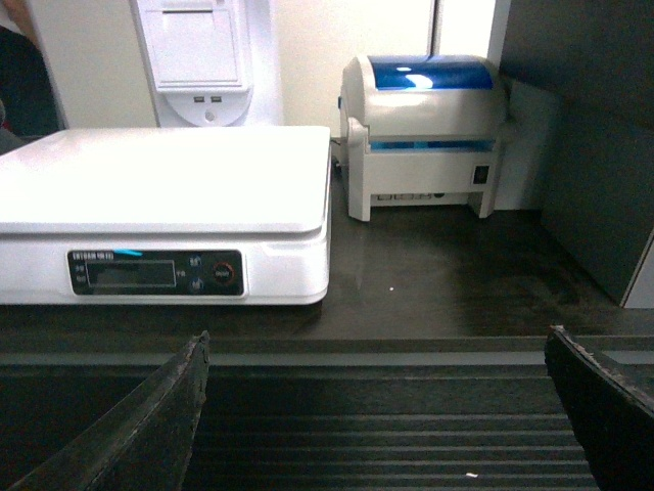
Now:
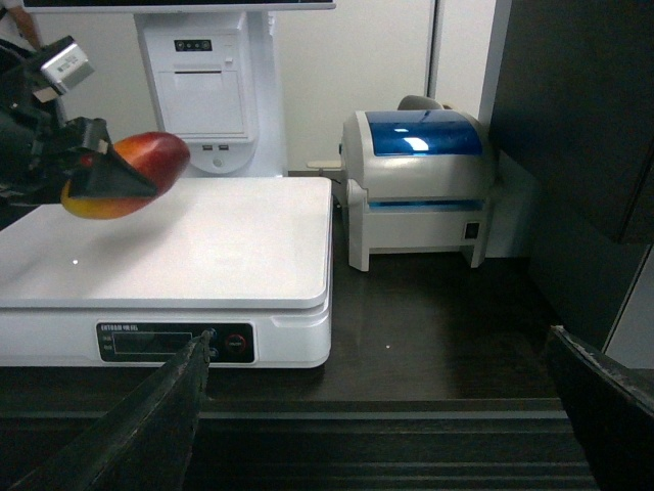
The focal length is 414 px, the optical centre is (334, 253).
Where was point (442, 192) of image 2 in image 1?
[449, 130]
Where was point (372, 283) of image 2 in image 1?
[374, 233]
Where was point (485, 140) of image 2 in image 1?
[496, 75]
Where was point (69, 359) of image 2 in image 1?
[39, 294]
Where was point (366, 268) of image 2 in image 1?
[367, 217]
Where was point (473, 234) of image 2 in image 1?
[482, 179]
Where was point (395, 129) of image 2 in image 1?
[398, 68]
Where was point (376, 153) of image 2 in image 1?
[378, 88]
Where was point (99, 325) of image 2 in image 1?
[71, 254]
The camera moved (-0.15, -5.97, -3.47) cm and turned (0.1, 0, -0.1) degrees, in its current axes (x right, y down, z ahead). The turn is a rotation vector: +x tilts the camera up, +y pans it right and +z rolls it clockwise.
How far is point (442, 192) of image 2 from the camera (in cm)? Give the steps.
In image 1: (449, 130)
Lens distortion: small
Without the rotation = (449, 130) rotated by (-0.1, 0, 0.1) degrees = (449, 131)
Parallax in y = 131 - 192 = -61 px
Pixels from centre = 131 - 253 = -122 px
Depth = (focal length * move down - pixels from centre * move ahead) / parallax = (414 * (-5.97) - (-122) * (-3.47)) / (-61) = (-2471.58 - 423.34) / (-61) = -2894.92 / (-61) = 47.5 cm
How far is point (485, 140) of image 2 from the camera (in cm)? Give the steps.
In image 1: (496, 75)
Lens distortion: small
Without the rotation = (496, 75) rotated by (-0.1, 0, 0.1) degrees = (496, 76)
Parallax in y = 76 - 140 = -64 px
Pixels from centre = 76 - 253 = -177 px
Depth = (focal length * move down - pixels from centre * move ahead) / parallax = (414 * (-5.97) - (-177) * (-3.47)) / (-64) = (-2471.58 - 614.19) / (-64) = -3085.77 / (-64) = 48.2 cm
